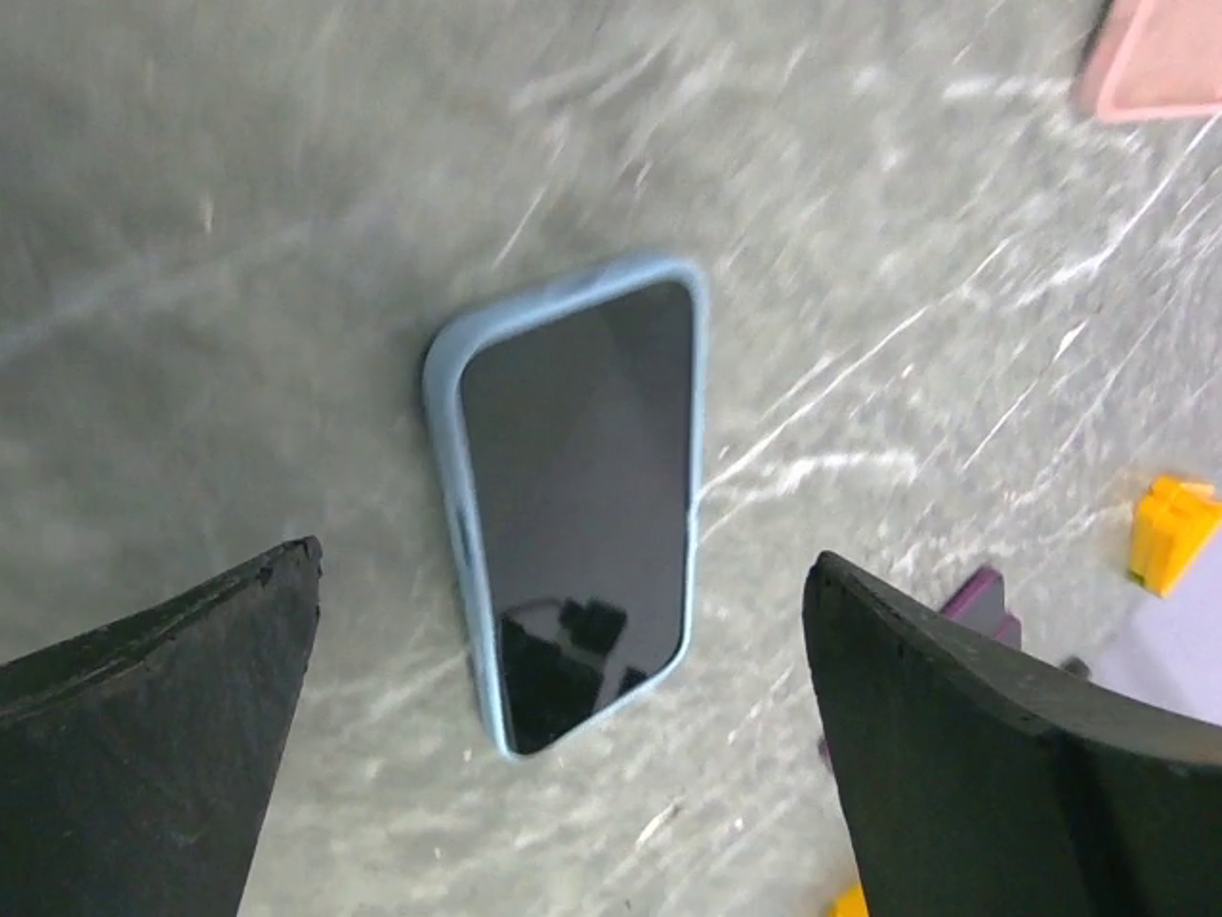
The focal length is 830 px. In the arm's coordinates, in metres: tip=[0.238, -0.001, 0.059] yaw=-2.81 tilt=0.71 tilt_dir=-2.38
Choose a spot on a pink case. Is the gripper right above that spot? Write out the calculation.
Pink case: at (1194, 56)
Going straight down, the gripper lands at: (425, 437)
Gap right in the picture ≈ 0.341 m
Gap up in the picture ≈ 0.048 m
Picture right, in the arm's axes = (cos(yaw), sin(yaw)) = (cos(-2.81), sin(-2.81)) = (-0.946, -0.326)
Picture up, in the arm's axes = (-sin(yaw), cos(yaw)) = (0.326, -0.946)
Move = gap right × picture right + gap up × picture up = 0.341 × (-0.946, -0.326) + 0.048 × (0.326, -0.946) = (-0.307, -0.157) m
New position = tip + move = (0.238, -0.001) + (-0.307, -0.157) = (-0.069, -0.158) m
Length of the move = √((-0.307)² + (-0.157)²) = 0.345 m
Lined up (within 0.02 m)? 0.345 ≥ 0.02, so no
